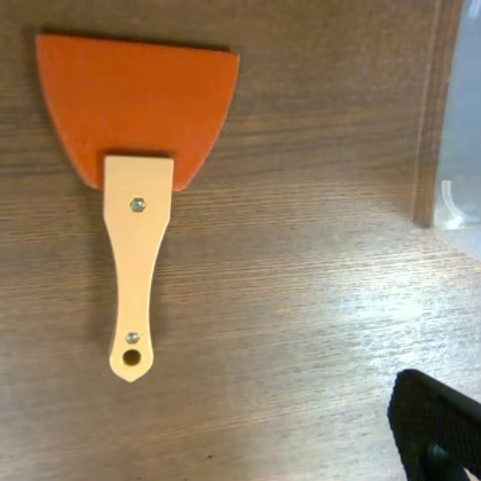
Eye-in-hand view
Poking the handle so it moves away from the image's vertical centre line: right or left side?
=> right
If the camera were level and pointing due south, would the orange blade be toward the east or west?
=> east
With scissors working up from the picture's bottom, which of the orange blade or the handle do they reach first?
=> the handle
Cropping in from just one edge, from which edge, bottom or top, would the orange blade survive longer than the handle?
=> bottom
